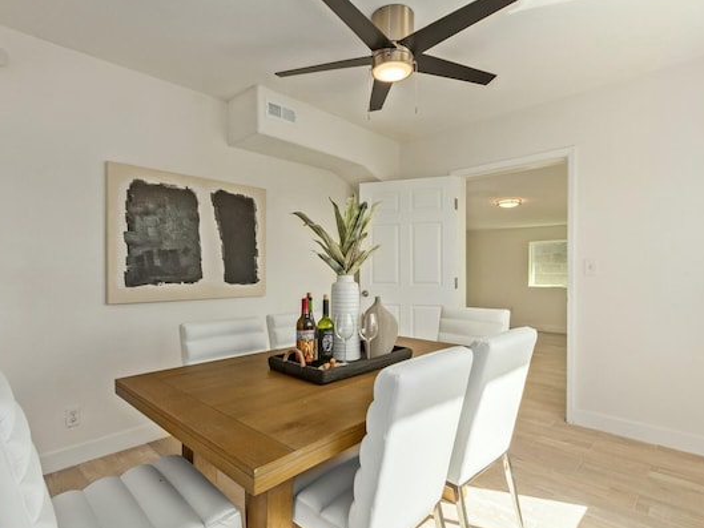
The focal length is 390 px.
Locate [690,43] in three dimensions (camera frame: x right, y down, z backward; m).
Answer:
(2.03, -1.33, -2.50)

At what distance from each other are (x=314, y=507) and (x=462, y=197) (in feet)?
10.6

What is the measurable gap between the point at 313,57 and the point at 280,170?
3.84 feet

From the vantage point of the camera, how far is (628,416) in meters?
2.89

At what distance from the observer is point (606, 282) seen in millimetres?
3004

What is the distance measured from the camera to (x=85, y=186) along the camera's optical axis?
2372 millimetres

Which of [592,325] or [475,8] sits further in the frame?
[592,325]

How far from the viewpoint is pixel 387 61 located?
188cm

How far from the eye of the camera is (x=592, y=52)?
2541 millimetres

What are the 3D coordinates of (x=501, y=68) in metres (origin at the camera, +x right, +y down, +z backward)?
(0.99, -1.32, -2.71)

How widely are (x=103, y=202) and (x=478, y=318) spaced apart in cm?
249

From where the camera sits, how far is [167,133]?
2758mm

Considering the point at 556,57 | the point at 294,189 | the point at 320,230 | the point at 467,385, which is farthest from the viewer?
the point at 294,189

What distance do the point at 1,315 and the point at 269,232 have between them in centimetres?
190

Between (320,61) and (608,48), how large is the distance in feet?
5.85

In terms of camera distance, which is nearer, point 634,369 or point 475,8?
point 475,8

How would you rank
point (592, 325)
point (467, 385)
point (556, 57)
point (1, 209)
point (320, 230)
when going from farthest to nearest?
point (592, 325) > point (556, 57) > point (1, 209) > point (320, 230) > point (467, 385)

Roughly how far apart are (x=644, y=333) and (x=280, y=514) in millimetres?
2871

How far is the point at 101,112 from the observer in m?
2.45

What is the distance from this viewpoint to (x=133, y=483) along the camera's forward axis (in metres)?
1.21

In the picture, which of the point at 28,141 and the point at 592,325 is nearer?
the point at 28,141

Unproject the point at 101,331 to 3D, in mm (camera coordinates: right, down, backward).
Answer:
(-1614, 437, -2421)

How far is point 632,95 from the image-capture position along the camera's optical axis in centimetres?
291
